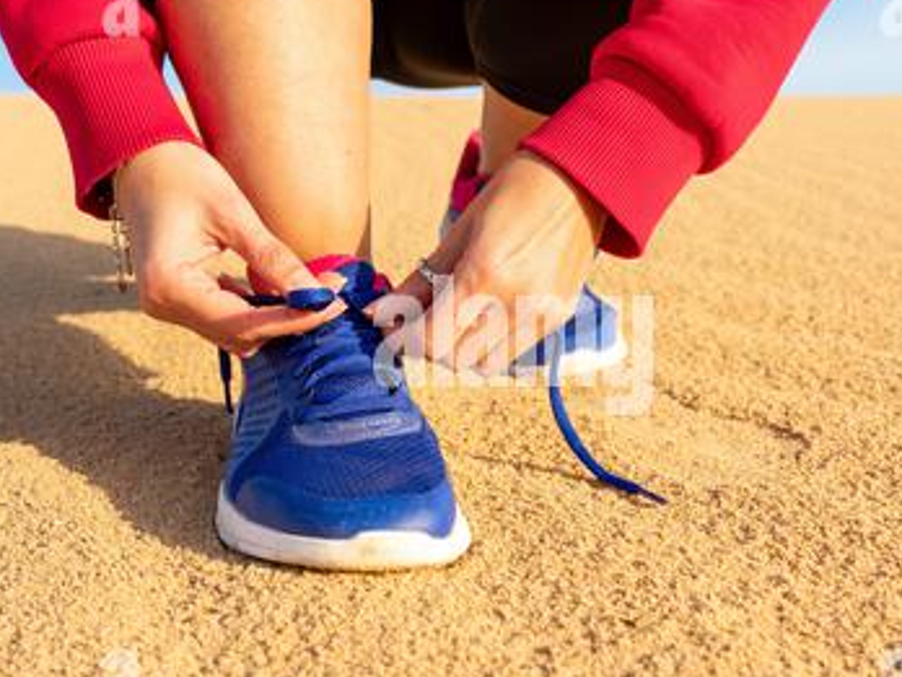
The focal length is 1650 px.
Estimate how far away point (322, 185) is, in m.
0.787
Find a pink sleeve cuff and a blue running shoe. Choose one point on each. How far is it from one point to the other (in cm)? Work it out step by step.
Pink sleeve cuff: pixel (623, 151), depth: about 68.8 cm
Blue running shoe: pixel (335, 450), depth: about 71.9 cm
Gap in the image plane: about 17.6 cm
Depth gap = 71.9 - 68.8 = 3.1 cm
Distance = sqrt(gap in the image plane^2 + depth gap^2) = sqrt(17.6^2 + 3.1^2) = 17.9 cm
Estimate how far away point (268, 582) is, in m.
0.680
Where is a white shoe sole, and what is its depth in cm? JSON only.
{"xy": [340, 551], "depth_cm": 68.3}
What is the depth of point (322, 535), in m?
0.686
